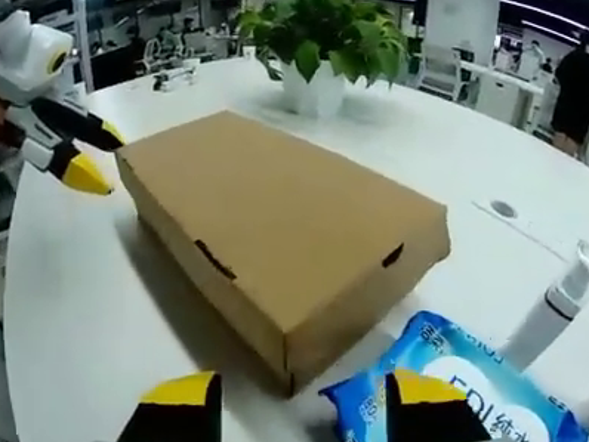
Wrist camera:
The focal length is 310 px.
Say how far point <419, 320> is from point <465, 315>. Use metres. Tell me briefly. Straight-line distance, point <419, 320> to point <465, 315>: 0.083 m.
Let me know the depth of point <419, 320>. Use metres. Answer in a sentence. Point <419, 320> has a depth from the camera of 0.190 m.
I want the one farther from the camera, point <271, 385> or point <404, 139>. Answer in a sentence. Of point <271, 385> and point <404, 139>, the one farther from the camera is point <404, 139>.
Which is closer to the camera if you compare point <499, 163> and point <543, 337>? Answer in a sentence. Comparing how far point <499, 163> and point <543, 337> are from the camera, the nearer is point <543, 337>.
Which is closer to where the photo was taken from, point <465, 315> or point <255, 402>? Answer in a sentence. Between point <465, 315> and point <255, 402>, the one closer to the camera is point <255, 402>.
